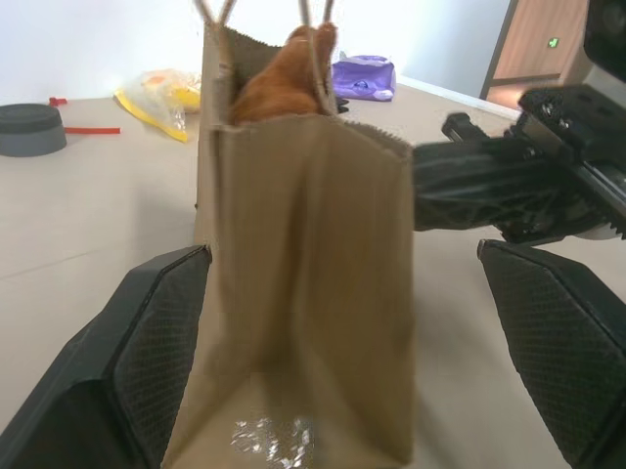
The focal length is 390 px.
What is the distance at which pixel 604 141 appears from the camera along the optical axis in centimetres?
13.1

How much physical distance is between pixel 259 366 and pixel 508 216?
123 mm

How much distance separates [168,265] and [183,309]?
0.40 inches

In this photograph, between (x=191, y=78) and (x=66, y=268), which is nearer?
(x=66, y=268)

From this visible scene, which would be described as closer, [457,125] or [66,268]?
[457,125]

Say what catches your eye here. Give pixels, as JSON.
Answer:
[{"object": "brown-orange plush toy", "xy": [285, 82]}]

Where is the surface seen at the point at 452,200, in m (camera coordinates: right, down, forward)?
(0.049, -0.013, 0.135)

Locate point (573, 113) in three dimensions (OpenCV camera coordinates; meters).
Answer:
(0.095, -0.045, 0.139)

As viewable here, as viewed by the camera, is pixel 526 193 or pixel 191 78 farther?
pixel 191 78

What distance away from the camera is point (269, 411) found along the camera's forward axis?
16.6 centimetres

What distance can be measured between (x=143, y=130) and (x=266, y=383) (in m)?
0.404

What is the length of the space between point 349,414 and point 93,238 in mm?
225

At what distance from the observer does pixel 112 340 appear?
0.194 ft

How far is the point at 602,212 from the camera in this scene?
0.434 feet

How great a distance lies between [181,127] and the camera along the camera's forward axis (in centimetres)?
45.6

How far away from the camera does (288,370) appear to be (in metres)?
0.178

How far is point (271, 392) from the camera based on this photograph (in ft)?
0.564

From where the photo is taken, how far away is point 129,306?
0.214 ft
